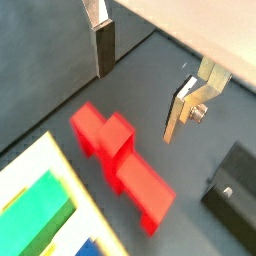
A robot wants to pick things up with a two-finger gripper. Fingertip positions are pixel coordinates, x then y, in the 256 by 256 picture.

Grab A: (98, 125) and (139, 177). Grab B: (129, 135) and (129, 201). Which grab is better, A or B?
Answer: A

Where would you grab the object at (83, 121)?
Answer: [[81, 150], [152, 159]]

